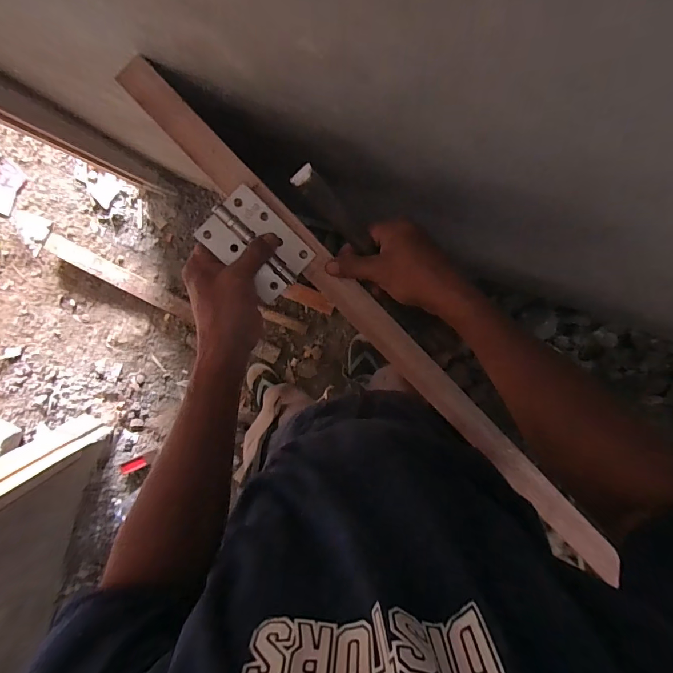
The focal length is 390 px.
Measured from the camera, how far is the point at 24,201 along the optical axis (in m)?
1.282

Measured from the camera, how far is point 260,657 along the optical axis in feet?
0.691

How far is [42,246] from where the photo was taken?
4.226 ft

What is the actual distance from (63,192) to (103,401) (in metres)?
0.705

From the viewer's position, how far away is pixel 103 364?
1.319 m

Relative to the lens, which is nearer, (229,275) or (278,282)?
(229,275)

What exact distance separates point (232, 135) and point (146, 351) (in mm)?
1005

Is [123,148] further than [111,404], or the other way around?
[111,404]

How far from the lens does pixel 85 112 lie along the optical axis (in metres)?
0.730

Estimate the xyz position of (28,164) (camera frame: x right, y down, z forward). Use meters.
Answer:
(-0.998, -0.560, 1.249)

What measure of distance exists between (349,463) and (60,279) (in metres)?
1.372

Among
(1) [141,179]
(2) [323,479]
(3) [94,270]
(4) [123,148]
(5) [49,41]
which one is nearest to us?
(2) [323,479]

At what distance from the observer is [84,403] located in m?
1.333

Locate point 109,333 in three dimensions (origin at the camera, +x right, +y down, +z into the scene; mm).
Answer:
(-771, -14, 1330)

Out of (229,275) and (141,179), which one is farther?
(141,179)

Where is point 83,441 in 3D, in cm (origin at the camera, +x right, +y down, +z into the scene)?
(-78.6, 32.4, 122.6)

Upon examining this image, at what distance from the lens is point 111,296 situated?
130.0 centimetres

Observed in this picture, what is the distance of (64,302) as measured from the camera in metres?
1.313

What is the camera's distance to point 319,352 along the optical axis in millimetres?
1334

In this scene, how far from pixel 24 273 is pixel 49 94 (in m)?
0.872

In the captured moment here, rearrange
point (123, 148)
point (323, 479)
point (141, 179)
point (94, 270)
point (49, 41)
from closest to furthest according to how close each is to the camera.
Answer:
point (323, 479) < point (49, 41) < point (123, 148) < point (141, 179) < point (94, 270)

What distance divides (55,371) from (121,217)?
0.578 metres

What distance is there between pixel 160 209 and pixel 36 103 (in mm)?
574
